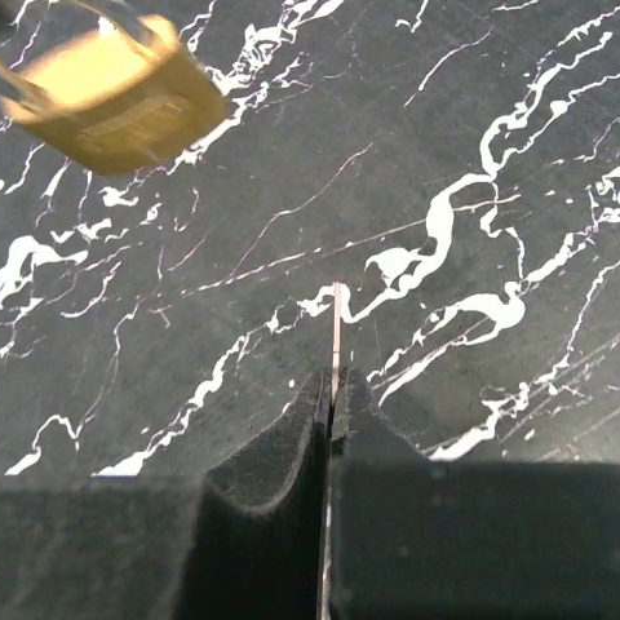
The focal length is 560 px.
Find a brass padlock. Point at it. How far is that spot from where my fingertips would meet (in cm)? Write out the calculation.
Where the fingertips would meet: pixel (335, 382), depth ≈ 14.9 cm
Brass padlock: pixel (115, 97), depth ≈ 13.8 cm
Forward = object depth - fingertip depth = 13.8 - 14.9 = -1.1 cm
Right of the fingertips ≈ -5.4 cm
Down from the fingertips ≈ -7.2 cm
Straight-line distance = √(forward² + right² + down²) = √((-1.1)² + (-5.4)² + (-7.2)²) = 9.1 cm
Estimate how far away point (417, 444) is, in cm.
22.7
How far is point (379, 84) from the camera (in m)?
0.263
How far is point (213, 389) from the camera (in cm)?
25.2
